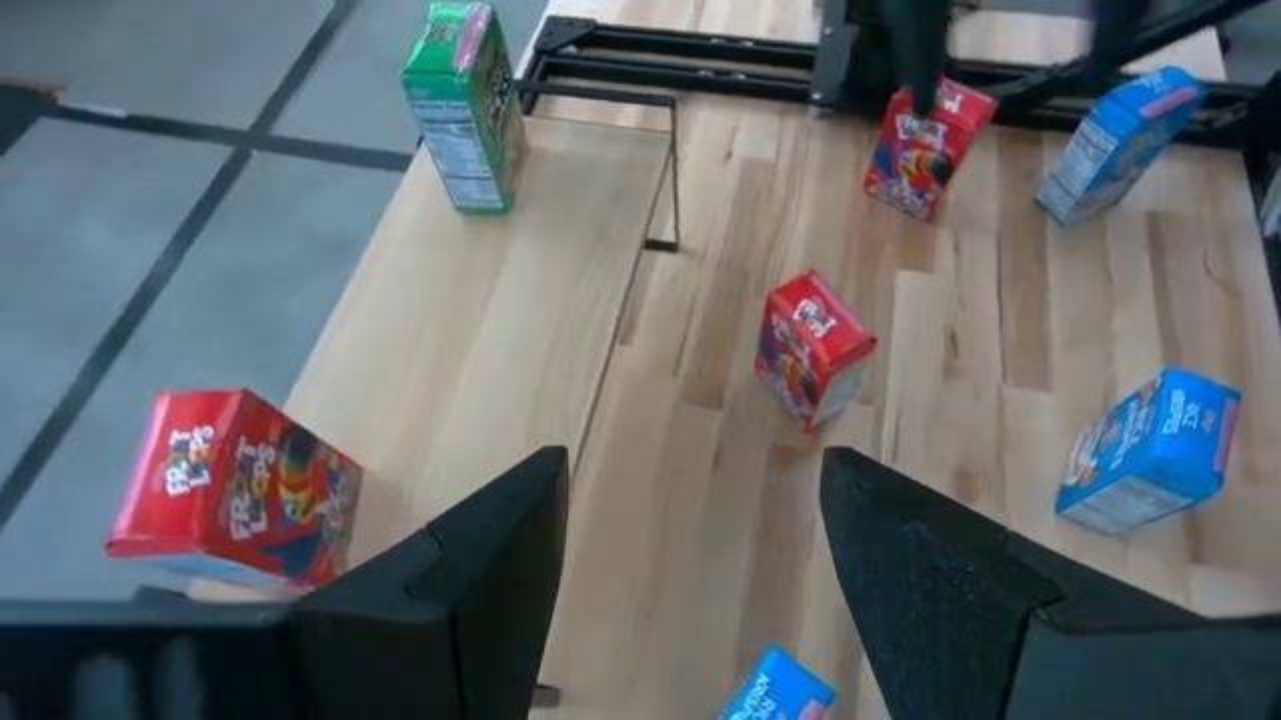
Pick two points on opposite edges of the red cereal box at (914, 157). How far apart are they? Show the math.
True span ≈ 12.3 cm
Opposite edges: (891, 203), (954, 82)
Apparent span = √((954 - 891)² + (203 - 82)²) = 136 px
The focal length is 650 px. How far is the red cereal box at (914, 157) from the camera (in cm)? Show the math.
Depth = focal length × true span / apparent span = 650 × 12.3 / 136 = 58.8 cm
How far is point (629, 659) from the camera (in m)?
0.469
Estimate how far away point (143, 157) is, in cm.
200.3
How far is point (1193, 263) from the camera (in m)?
0.584
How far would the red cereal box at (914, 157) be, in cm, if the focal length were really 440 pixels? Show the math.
Depth = focal length × true span / apparent span = 440 × 12.3 / 136 = 39.8 cm
